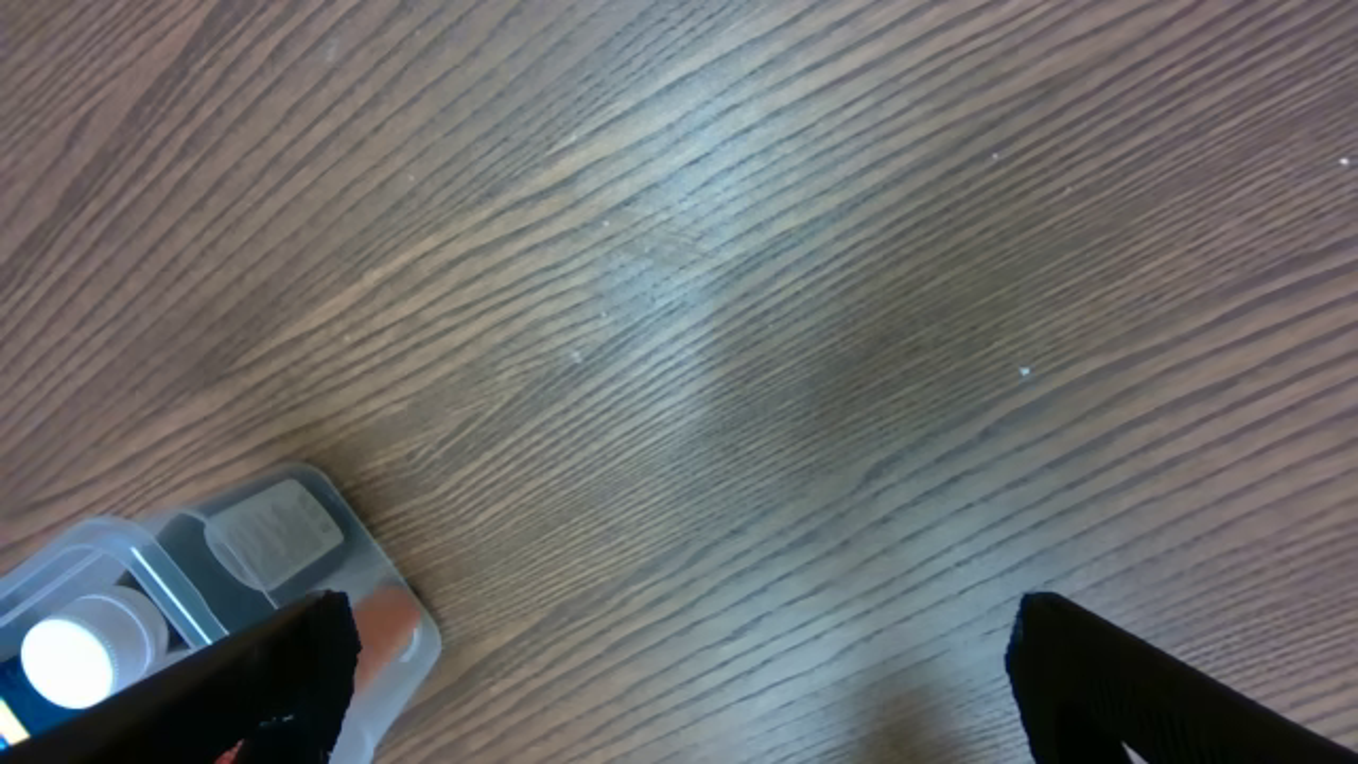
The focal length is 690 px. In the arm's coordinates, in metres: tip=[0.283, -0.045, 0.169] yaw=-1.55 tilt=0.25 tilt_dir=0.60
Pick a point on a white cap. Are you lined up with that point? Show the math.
White cap: at (92, 648)
Spot straight below the gripper: (738, 367)
Gap right in the picture ≈ -0.182 m
Gap up in the picture ≈ -0.068 m
Picture right, in the arm's axes = (cos(yaw), sin(yaw)) = (cos(-1.55), sin(-1.55)) = (0.021, -1.000)
Picture up, in the arm's axes = (-sin(yaw), cos(yaw)) = (1.000, 0.021)
Move = gap right · picture right + gap up · picture up = -0.182 · (0.021, -1.000) + (-0.068) · (1.000, 0.021) = (-0.072, 0.181) m
New position = tip + move = (0.283, -0.045) + (-0.072, 0.181) = (0.211, 0.136) m
Distance to move = √((-0.072)² + 0.181²) = 0.195 m
Lined up (within 0.02 m)? 0.195 ≥ 0.02, so no
